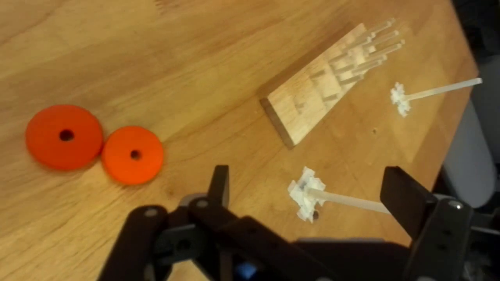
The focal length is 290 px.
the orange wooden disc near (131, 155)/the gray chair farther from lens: The gray chair
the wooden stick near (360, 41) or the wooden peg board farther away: The wooden stick
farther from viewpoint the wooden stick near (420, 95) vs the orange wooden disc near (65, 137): The wooden stick
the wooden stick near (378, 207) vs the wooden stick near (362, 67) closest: The wooden stick near (378, 207)
